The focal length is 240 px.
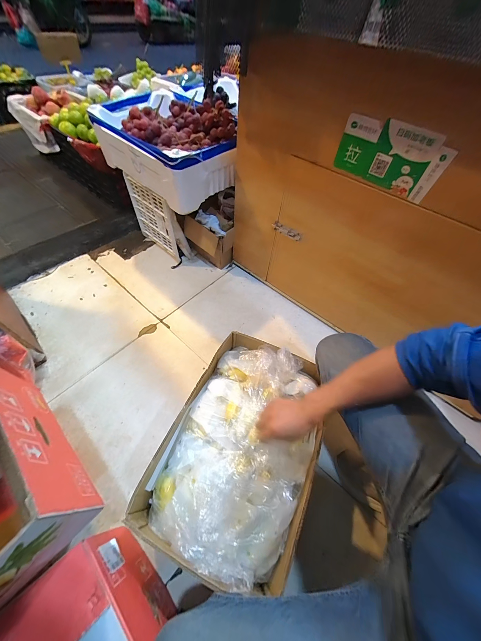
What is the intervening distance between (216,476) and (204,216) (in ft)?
2.744

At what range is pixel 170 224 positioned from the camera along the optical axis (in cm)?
93.4

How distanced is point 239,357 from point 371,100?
634 mm

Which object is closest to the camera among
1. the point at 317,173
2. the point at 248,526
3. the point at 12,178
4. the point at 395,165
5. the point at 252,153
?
the point at 248,526

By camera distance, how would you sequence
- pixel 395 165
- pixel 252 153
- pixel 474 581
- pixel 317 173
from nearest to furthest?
pixel 474 581 < pixel 395 165 < pixel 317 173 < pixel 252 153

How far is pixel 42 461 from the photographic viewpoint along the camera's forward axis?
1.202 ft

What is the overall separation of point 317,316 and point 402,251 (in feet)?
1.275

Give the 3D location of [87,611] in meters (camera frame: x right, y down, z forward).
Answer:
(-0.238, 0.454, 0.375)

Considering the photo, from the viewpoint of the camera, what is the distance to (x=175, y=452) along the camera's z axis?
0.537 metres

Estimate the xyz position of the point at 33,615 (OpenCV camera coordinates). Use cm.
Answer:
(-31.9, 45.5, 37.1)

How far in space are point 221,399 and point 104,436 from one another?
38.9 cm

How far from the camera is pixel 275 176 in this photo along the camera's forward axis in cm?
70.3

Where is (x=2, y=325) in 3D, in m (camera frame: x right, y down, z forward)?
(-0.660, 0.014, 0.668)

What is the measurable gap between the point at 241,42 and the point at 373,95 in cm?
28.4

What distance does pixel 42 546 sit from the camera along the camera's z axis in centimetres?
33.7

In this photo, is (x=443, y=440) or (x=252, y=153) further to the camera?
(x=252, y=153)

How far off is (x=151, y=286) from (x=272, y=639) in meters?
0.981

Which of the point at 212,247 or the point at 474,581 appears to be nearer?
the point at 474,581

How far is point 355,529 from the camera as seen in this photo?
620 millimetres

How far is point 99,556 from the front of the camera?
423 mm

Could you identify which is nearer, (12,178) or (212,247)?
(212,247)

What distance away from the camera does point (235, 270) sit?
1.081m

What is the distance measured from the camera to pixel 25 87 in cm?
161.0
